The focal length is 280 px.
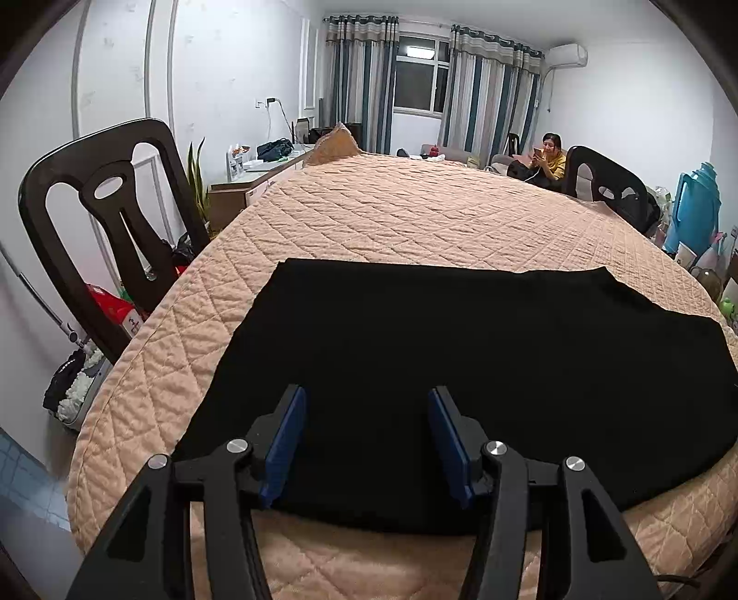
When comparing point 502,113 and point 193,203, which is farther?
point 502,113

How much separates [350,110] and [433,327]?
14.632ft

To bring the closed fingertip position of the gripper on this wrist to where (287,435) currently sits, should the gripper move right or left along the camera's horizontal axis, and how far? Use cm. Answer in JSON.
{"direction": "left", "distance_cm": 2.6}

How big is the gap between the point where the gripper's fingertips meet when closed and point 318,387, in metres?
0.022

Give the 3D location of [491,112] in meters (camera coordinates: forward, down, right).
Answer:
(3.114, -3.060, 1.888)

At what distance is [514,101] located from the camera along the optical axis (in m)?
2.892

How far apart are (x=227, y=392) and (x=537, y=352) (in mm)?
178

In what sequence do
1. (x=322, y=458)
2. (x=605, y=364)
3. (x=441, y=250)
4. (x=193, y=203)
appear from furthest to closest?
(x=193, y=203) > (x=441, y=250) > (x=605, y=364) > (x=322, y=458)

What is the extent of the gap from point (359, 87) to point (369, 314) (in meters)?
4.470

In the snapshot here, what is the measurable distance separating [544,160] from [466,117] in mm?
2114

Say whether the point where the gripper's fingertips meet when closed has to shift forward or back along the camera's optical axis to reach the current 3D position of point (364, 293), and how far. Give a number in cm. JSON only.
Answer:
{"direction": "forward", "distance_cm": 5.7}

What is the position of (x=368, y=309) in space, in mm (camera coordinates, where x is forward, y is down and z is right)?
(176, -5, 3)

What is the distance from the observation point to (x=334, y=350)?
15.1 centimetres

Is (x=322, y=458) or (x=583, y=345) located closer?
(x=322, y=458)

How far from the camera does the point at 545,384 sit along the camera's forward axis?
0.134 metres

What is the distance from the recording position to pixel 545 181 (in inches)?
73.77

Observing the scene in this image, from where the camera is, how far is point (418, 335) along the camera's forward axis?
16.1 cm

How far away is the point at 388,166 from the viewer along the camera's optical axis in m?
0.517

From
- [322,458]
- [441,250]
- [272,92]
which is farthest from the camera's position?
[272,92]

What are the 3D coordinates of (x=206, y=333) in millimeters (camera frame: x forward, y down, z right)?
(156, 10, -97)

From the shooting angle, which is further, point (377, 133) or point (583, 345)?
point (377, 133)

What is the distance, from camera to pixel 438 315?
174 mm

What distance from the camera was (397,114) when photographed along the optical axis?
3.406 metres

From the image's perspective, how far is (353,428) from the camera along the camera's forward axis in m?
0.117

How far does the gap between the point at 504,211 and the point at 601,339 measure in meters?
0.278

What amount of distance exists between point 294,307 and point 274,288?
2.7cm

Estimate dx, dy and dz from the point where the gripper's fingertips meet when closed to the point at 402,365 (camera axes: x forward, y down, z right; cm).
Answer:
(1.4, -1.0, 2.0)
